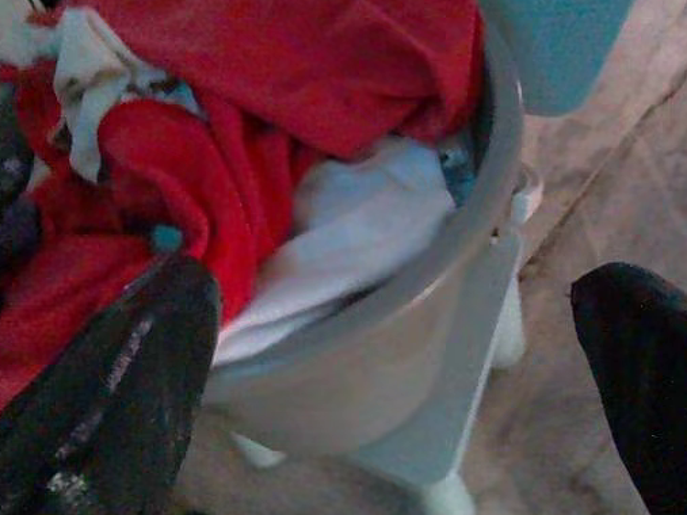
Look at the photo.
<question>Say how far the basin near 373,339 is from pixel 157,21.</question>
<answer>205 mm.</answer>
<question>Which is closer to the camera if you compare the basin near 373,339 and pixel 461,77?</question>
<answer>The basin near 373,339.</answer>
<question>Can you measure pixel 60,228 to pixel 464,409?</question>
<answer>368 mm.</answer>
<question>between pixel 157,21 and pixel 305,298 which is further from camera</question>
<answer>Pixel 157,21.</answer>
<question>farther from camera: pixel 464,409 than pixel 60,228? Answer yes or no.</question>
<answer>Yes.</answer>
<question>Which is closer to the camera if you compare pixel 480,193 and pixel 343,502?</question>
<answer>Pixel 480,193.</answer>
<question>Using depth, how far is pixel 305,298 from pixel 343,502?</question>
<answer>604 mm.</answer>
